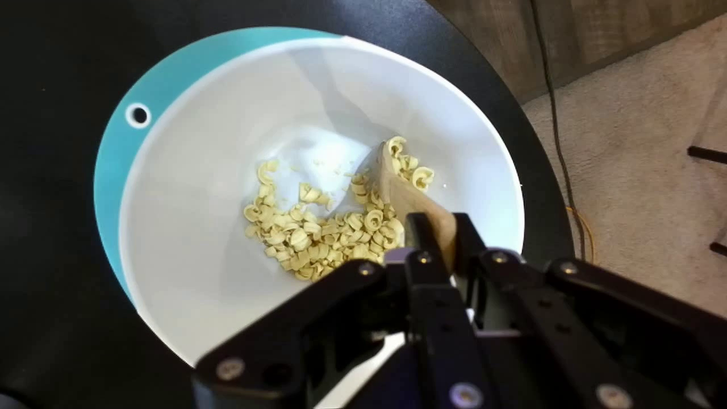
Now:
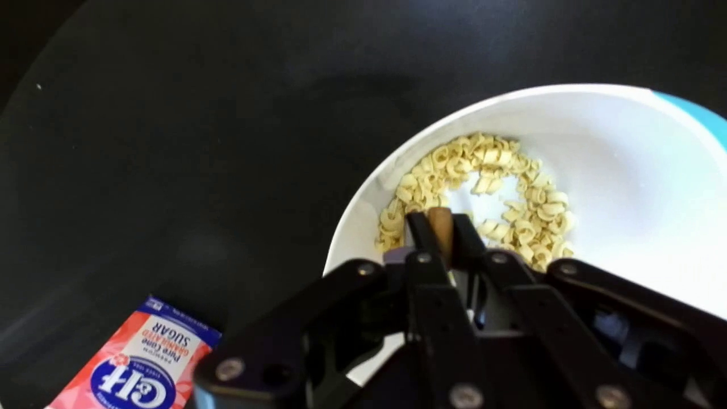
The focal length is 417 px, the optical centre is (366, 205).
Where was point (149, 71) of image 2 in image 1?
out of view
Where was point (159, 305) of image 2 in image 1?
out of view
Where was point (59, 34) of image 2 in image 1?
out of view
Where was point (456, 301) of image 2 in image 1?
on the gripper
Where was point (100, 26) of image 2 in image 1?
out of view
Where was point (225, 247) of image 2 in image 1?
[13, 207]
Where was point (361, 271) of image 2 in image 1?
on the gripper
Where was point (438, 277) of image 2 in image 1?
on the gripper
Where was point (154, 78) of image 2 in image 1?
out of view
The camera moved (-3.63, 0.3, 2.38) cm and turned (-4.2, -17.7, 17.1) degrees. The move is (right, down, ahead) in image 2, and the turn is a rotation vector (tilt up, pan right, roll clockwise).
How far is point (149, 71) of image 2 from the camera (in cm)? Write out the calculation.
In image 1: out of view, so can't triangulate
Estimated depth ≈ 39.4 cm
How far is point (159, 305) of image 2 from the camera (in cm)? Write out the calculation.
In image 1: out of view, so can't triangulate
Estimated depth ≈ 46.7 cm
